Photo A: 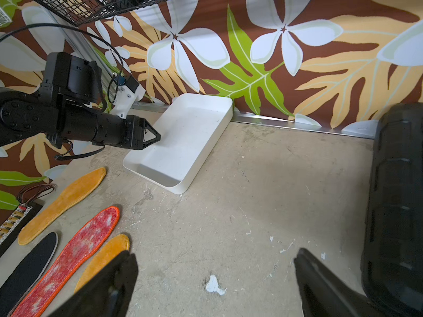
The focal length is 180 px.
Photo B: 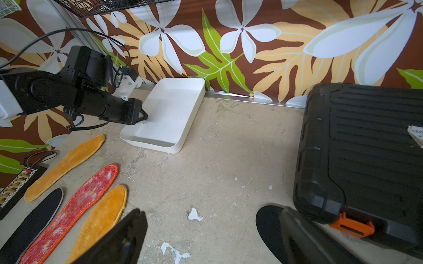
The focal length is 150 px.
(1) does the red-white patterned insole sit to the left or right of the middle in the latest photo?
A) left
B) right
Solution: A
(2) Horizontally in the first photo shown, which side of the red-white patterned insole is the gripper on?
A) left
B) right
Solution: B
